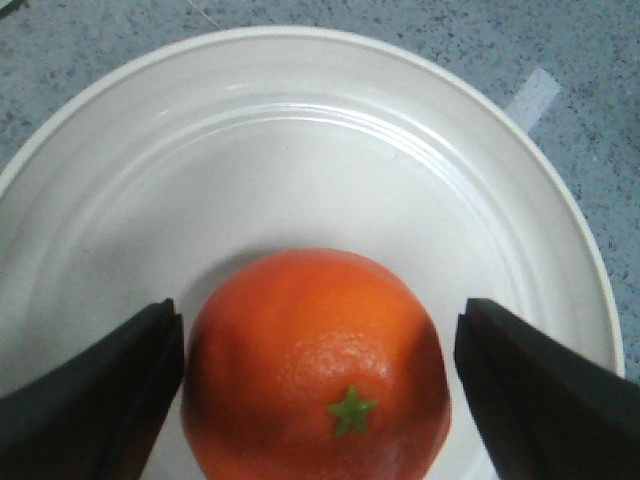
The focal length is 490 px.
Q: Point (595, 41) or point (514, 420): which one is nearer the camera? Use a full sentence.
A: Between point (514, 420) and point (595, 41), the nearer to the camera turns out to be point (514, 420).
Q: Point (592, 78) or point (152, 260): which one is nearer the camera? Use a full sentence.
A: Between point (152, 260) and point (592, 78), the nearer to the camera turns out to be point (152, 260).
Q: Point (476, 80) or point (289, 188): which one is nearer the camera? Use a full sentence.
A: Between point (289, 188) and point (476, 80), the nearer to the camera turns out to be point (289, 188).
